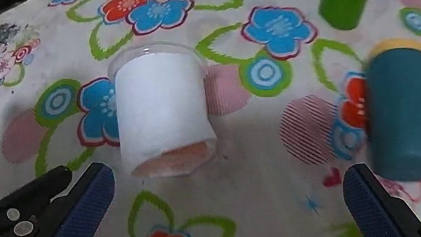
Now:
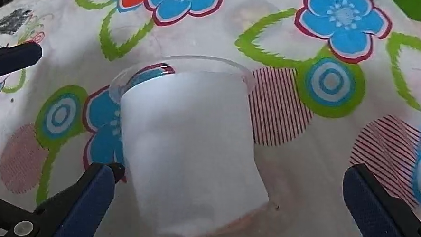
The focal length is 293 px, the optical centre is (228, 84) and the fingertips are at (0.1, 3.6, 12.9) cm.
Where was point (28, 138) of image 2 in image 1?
[28, 120]
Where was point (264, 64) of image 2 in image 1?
[216, 62]
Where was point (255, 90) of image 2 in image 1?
[208, 79]
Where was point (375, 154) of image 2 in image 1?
[300, 121]
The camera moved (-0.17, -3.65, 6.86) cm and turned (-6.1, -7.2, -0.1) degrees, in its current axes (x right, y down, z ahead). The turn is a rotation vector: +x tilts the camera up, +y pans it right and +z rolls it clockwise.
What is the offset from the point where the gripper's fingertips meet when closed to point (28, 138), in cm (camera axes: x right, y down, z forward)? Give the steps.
Match in image 1: (28, 120)
Lens distortion: large, but it mostly cancels out here
Corrected for the turn = (28, 120) rotated by (6.1, 7.2, 0.1) degrees = (79, 87)
Disparity in x = 79 - 28 = 51 px
Pixels from centre = 79 - 228 = -149 px
Depth = (focal length × move right - pixels from centre × move ahead) / disparity = (293 × (-0.17) - (-149) × 6.86) / 51 = (-49.81 - (-1022.14)) / 51 = 972.33 / 51 = 19.1 cm
Right of the camera ≈ -16.0 cm
Down from the camera ≈ 4.3 cm
Offset = (right, down, depth) - fingertips = (-16.0, 4.3, 19.1) - (0.1, 3.6, 12.9) = (-16.1, 0.7, 6.2) cm
Would the fingertips close on that exact spot? no
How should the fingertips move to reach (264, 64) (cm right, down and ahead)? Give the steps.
Match in image 1: (216, 62)
Lens distortion: small
Corrected for the turn = (216, 62) rotated by (6.1, 7.2, 0.1) degrees = (253, 30)
Disparity in y = 30 - 64 = -34 px
Pixels from centre = 30 - 84 = -54 px
Depth = (focal length × move down - pixels from centre × move ahead) / disparity = (293 × (-3.65) - (-54) × 6.86) / (-34) = (-1069.45 - (-370.44)) / (-34) = -699.01 / (-34) = 20.6 cm
Right of the camera = (x - centre x) × depth / focal length = (264 - 228) × 20.6 / 293 = 2.5 cm
Down from the camera = (y - centre y) × depth / focal length = (64 - 84) × 20.6 / 293 = -1.4 cm
Offset = (right, down, depth) - fingertips = (2.5, -1.4, 20.6) - (0.1, 3.6, 12.9) = (2.4, -5.0, 7.7) cm
Would the fingertips close on that exact spot? no
